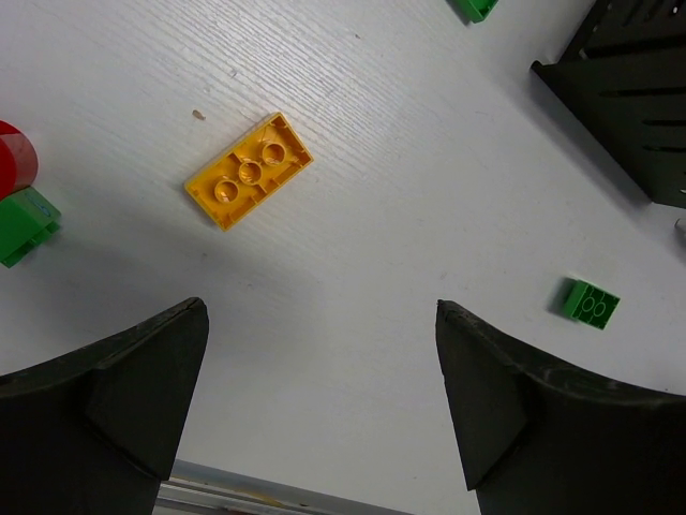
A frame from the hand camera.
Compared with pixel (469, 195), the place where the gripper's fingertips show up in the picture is lower.
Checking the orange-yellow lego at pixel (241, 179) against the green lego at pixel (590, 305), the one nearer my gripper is the orange-yellow lego.
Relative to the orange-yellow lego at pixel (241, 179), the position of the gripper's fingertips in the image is lower.
